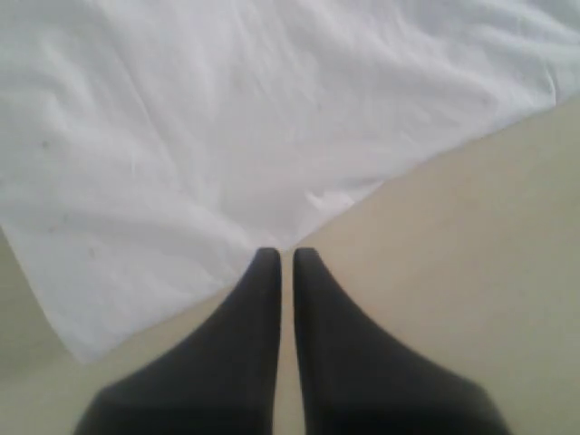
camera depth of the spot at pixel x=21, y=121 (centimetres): 25
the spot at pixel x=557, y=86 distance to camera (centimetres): 33
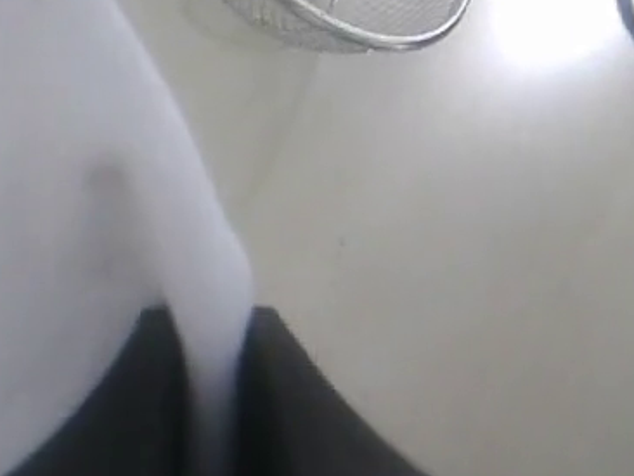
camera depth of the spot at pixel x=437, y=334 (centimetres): 43
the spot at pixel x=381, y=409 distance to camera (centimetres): 39
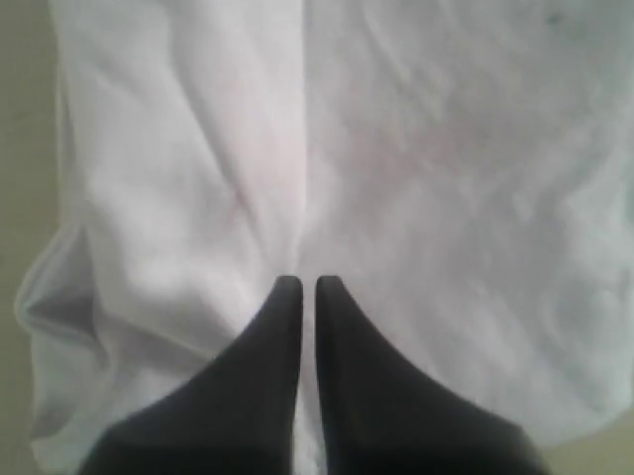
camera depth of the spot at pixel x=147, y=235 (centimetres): 13
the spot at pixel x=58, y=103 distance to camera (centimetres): 14
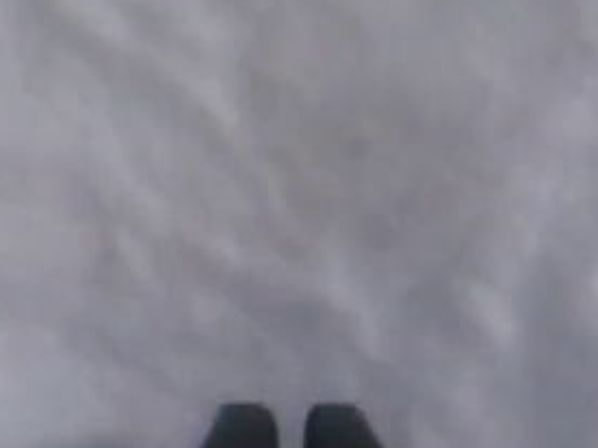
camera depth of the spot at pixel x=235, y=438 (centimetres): 11
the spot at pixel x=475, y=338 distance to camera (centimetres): 14
